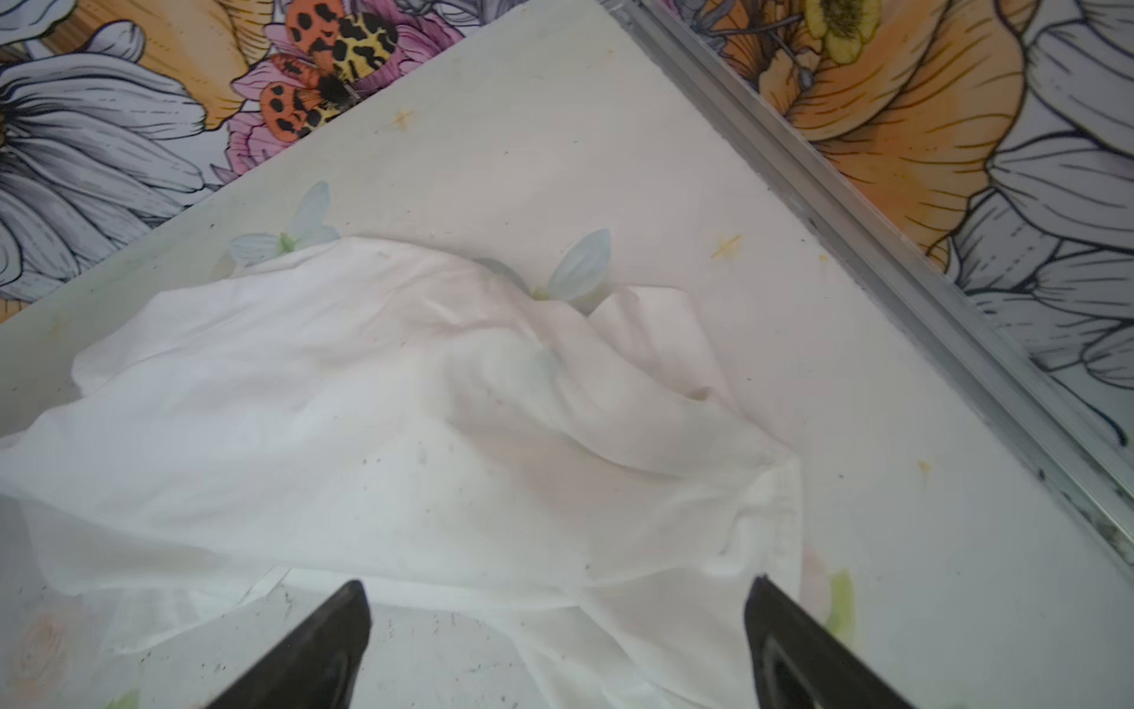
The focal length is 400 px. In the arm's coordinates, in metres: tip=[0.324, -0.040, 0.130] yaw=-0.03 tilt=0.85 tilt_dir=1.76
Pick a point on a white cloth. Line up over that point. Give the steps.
White cloth: at (340, 415)
Going straight down, the gripper lands at: (601, 565)
Error right in the picture ~ -0.141 m
Error up in the picture ~ 0.071 m
Picture right, in the arm's axes = (cos(yaw), sin(yaw)) = (cos(-0.03), sin(-0.03)) = (1.000, -0.030)
Picture up, in the arm's axes = (-sin(yaw), cos(yaw)) = (0.030, 1.000)
Move = error right * picture right + error up * picture up = -0.141 * (1.000, -0.030) + 0.071 * (0.030, 1.000) = (-0.139, 0.075) m
Goal = tip + move = (0.324, -0.040) + (-0.139, 0.075) = (0.185, 0.035) m
Length of the move = sqrt((-0.139)**2 + 0.075**2) = 0.158 m
Lined up before moving (within 0.02 m)? 0.158 >= 0.02, so no
